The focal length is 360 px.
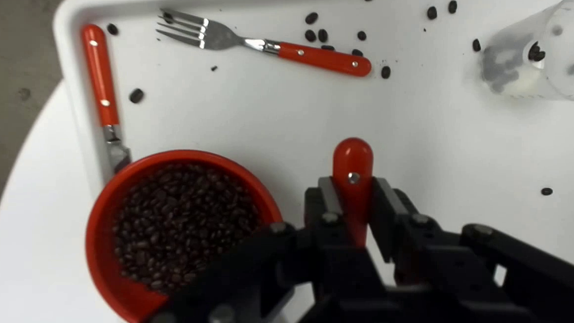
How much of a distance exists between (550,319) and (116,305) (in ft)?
1.00

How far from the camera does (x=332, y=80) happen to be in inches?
13.38

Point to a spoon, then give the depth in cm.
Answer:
[353, 157], 15.9 cm

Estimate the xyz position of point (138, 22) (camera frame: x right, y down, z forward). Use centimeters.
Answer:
(-12.8, -12.0, 31.4)

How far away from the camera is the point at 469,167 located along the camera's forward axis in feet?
1.20

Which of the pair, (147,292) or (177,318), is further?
(147,292)

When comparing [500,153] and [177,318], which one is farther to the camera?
[500,153]

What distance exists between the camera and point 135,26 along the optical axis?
31.5 centimetres

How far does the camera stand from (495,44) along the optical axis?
1.069 ft

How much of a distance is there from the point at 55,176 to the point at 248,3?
238 millimetres

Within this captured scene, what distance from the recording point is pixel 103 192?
29.0 centimetres

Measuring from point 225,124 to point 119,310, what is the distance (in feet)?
0.60

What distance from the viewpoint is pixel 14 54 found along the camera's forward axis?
3.079 feet

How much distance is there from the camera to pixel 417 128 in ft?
1.17

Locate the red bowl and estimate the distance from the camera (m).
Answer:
(100, 241), 0.304 m

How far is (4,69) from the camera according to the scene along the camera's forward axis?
3.103ft

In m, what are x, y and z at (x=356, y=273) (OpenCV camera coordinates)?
(0.018, 0.029, 0.094)

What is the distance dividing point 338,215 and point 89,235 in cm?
24.8
